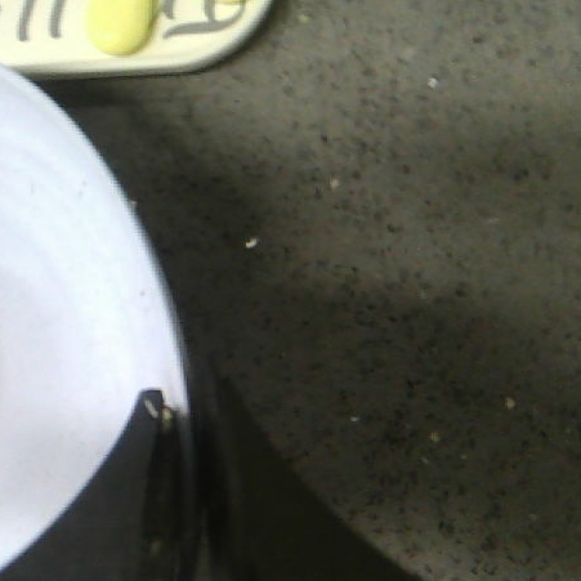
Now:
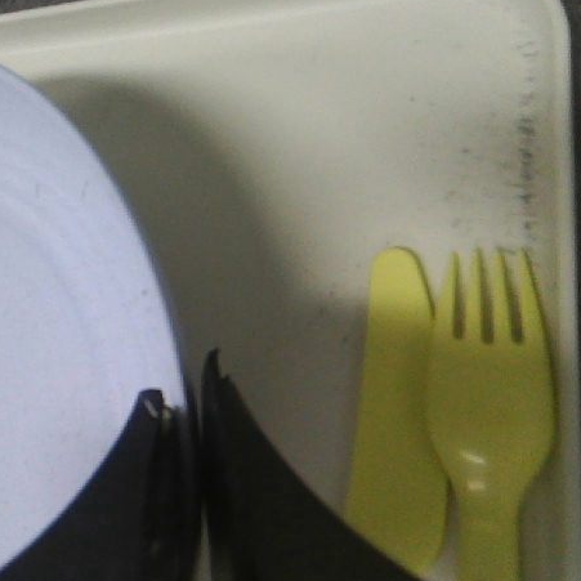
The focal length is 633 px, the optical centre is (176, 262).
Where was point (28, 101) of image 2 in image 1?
moved
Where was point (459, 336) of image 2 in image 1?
out of view
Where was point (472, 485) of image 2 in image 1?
out of view
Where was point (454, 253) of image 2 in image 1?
out of view
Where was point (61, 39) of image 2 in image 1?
out of view
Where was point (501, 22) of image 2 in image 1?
out of view
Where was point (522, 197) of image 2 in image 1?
out of view
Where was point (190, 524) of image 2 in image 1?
on the gripper
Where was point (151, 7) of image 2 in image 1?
out of view
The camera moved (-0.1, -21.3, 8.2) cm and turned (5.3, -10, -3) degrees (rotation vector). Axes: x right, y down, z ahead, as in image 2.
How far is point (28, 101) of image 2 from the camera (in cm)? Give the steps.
Same point in image 1: it moved, so can't triangulate
Estimated depth: about 15.1 cm
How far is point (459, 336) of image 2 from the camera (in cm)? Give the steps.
Same point in image 1: out of view, so can't triangulate
Estimated depth: about 14.9 cm
